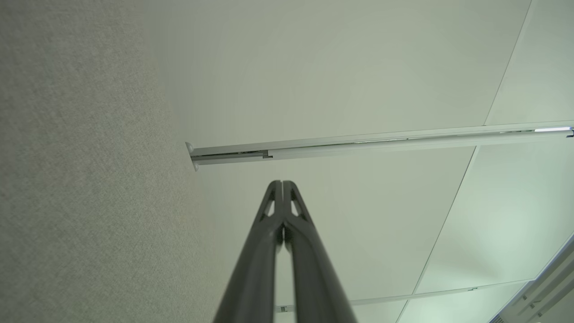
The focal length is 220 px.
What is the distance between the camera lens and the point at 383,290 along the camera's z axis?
1295 millimetres

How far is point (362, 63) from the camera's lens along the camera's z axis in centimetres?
65.2

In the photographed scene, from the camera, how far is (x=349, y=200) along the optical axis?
92.4cm

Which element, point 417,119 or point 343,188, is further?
point 343,188

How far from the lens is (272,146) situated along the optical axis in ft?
2.518

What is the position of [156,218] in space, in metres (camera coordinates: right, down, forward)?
(-0.162, 0.058, 0.260)

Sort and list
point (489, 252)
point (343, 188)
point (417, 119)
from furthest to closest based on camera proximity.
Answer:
1. point (489, 252)
2. point (343, 188)
3. point (417, 119)

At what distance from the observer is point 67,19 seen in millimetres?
161

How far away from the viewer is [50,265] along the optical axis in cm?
13.3

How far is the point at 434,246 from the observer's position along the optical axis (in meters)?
1.136

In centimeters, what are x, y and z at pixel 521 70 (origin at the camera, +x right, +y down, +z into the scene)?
(78.0, -34.0, 69.7)

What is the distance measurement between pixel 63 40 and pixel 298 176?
0.722 m

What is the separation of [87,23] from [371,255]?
4.123ft

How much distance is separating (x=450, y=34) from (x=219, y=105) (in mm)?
725

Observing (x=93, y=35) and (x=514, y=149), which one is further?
(x=514, y=149)

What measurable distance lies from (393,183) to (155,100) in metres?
0.869

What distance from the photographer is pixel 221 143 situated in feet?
2.440

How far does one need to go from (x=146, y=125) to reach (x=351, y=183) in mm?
755

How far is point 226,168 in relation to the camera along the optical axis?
2.600ft

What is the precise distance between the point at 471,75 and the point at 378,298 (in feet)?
4.197

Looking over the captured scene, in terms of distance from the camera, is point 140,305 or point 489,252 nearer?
point 140,305

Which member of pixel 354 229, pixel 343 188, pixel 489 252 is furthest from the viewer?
pixel 489 252

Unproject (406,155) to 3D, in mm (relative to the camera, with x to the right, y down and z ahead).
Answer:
(448, -57, 837)
